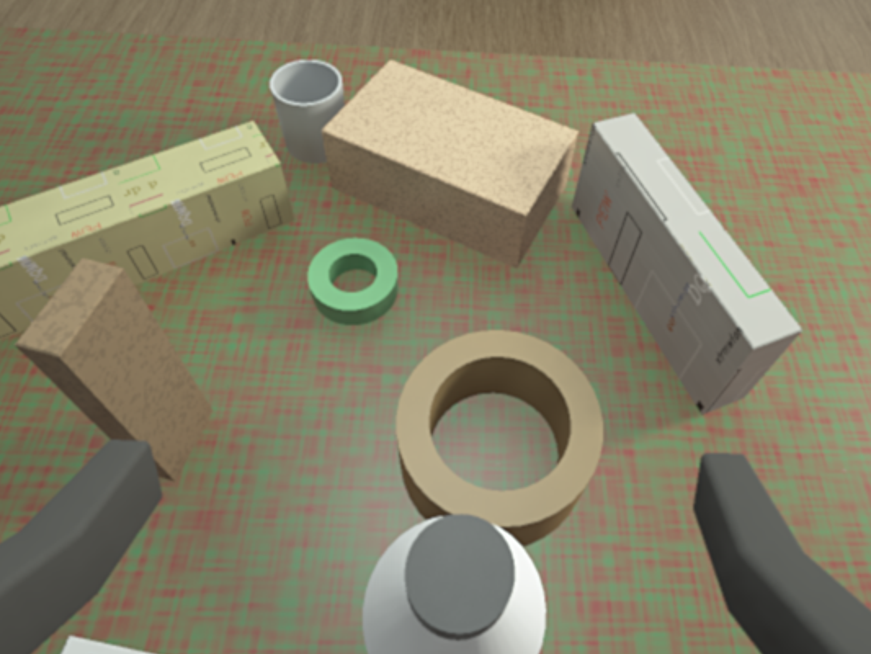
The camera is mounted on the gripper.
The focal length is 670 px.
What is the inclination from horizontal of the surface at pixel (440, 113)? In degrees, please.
0°
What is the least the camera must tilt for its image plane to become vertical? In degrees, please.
59°
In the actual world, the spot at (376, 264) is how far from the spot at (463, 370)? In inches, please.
4.3 inches
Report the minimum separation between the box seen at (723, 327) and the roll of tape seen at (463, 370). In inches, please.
3.0 inches
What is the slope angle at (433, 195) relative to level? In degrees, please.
90°
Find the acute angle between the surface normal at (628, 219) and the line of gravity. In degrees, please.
90°
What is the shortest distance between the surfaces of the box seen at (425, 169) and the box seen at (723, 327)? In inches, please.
0.5 inches
